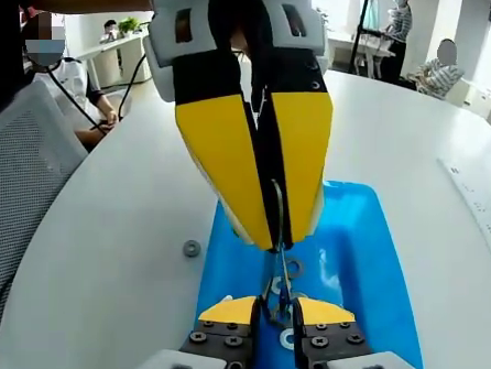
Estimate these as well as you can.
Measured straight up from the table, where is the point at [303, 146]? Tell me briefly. It's 5.2 in up.
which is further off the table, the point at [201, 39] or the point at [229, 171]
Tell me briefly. It's the point at [201, 39].
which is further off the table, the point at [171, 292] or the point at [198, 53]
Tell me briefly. It's the point at [198, 53].
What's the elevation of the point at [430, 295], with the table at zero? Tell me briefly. Its height is 0.0 in.
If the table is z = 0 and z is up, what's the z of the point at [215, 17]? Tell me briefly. It's 6.6 in up.
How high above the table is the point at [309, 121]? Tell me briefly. It's 5.4 in up.
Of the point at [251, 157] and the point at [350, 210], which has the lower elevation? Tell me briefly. It's the point at [350, 210].
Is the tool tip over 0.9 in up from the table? Yes
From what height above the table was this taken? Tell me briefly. The camera is at 6.7 in.
